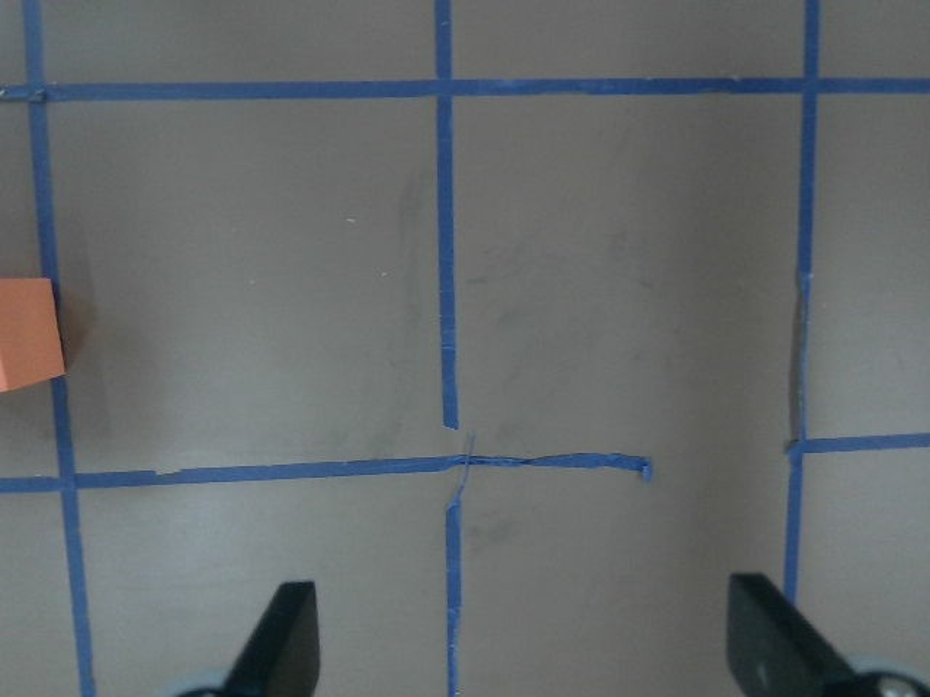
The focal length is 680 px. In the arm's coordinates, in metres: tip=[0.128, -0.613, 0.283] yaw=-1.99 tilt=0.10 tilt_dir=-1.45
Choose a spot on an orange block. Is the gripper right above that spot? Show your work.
Orange block: pixel (31, 344)
Spot straight below the gripper: (454, 417)
Error right in the picture ~ -0.243 m
Error up in the picture ~ 0.055 m
Picture right, in the arm's axes = (cos(yaw), sin(yaw)) = (cos(-1.99), sin(-1.99)) = (-0.407, -0.913)
Picture up, in the arm's axes = (-sin(yaw), cos(yaw)) = (0.913, -0.407)
Move = error right * picture right + error up * picture up = -0.243 * (-0.407, -0.913) + 0.055 * (0.913, -0.407) = (0.149, 0.199) m
Goal = tip + move = (0.128, -0.613) + (0.149, 0.199) = (0.277, -0.414) m
Distance to move = sqrt(0.149**2 + 0.199**2) = 0.249 m
Lined up (within 0.02 m)? 0.249 >= 0.02, so no
